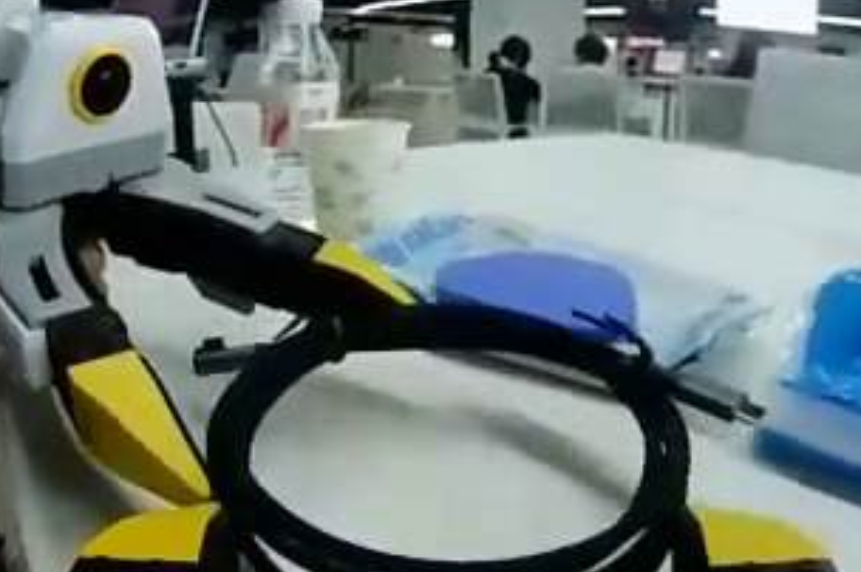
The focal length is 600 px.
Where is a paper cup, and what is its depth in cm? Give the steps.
Location: (355, 154)
Edge pixels: (310, 178), (397, 178)
Span in pixels = 397 − 310 = 87 px
Physical span ≈ 5.6 cm
Depth = focal length × physical span / span in pixels = 600 × 5.6 / 87 = 38.6 cm
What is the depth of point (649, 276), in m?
0.347
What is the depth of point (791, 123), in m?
1.221
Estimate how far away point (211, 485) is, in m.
0.131
